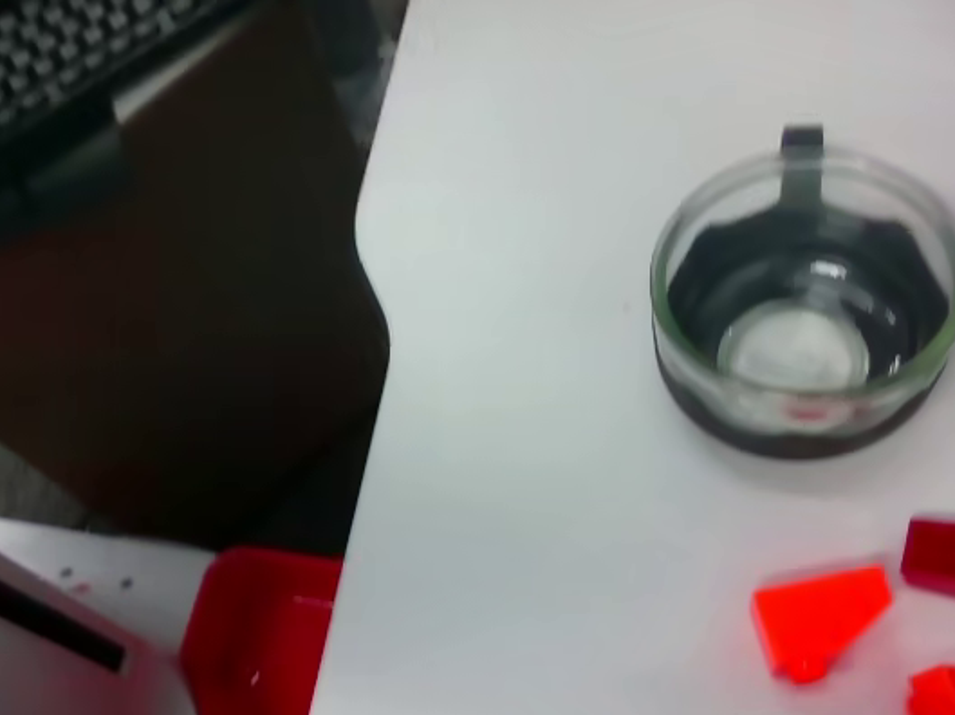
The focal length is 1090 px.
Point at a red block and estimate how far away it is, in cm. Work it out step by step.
Position in the image: (809, 622)
Opposite edges: (763, 641), (881, 613)
Span in pixels = √((881 − 763)² + (641 − 613)²) = 121 px
Actual span ≈ 2.9 cm
Distance = focal length × actual span / span in pixels = 1090 × 2.9 / 121 = 26.1 cm
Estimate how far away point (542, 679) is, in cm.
29.3
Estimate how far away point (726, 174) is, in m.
0.293
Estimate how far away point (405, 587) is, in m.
0.313
